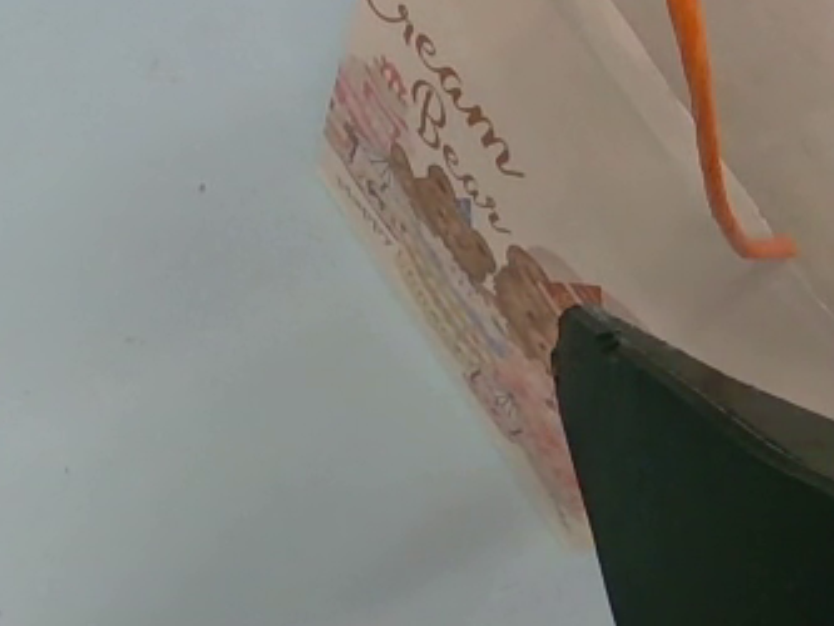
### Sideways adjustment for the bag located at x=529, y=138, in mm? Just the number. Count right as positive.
69

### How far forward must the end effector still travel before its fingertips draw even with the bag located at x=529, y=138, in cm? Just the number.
10.0

